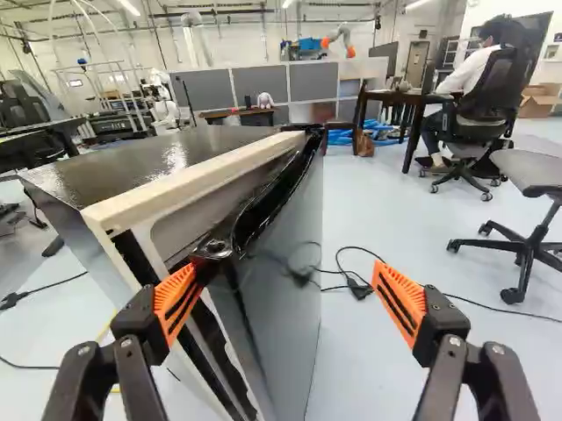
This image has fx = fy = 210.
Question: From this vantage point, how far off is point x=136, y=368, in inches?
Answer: 3.6in

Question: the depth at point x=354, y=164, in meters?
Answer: 2.659m

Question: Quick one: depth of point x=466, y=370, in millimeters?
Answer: 102mm

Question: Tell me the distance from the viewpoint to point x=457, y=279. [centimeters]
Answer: 108.6cm

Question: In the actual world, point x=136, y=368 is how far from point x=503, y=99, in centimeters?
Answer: 234.9cm

